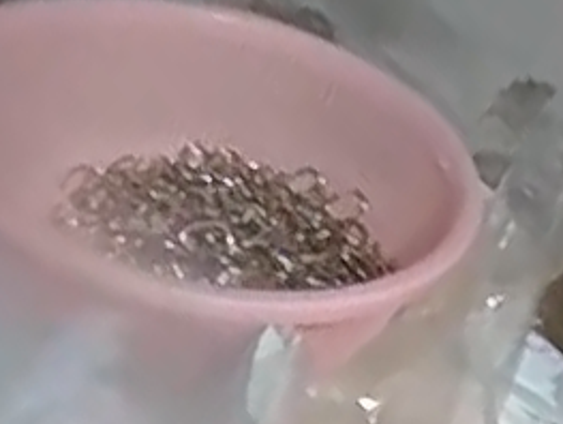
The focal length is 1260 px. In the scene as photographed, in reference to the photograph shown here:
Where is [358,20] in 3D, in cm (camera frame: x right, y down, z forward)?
(4.9, -12.1, 81.5)

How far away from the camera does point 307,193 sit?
0.739 m

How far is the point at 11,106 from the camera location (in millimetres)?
680

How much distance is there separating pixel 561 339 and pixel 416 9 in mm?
247

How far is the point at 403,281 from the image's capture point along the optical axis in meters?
0.559

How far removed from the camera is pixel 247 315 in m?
0.501

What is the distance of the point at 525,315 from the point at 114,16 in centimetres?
27.3

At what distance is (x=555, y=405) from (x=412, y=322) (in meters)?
0.105

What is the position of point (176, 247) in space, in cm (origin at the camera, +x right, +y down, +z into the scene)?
(-5.6, 1.9, 67.5)

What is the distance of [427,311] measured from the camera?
624mm

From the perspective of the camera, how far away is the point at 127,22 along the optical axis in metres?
0.704

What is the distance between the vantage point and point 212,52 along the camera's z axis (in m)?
0.744

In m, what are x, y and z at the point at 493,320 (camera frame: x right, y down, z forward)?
(0.106, 0.054, 0.631)

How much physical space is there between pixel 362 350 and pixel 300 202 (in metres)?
0.129

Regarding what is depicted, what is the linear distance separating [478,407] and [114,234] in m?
0.219

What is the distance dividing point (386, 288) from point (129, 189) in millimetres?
218

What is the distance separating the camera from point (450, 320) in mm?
616

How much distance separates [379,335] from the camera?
0.630 meters
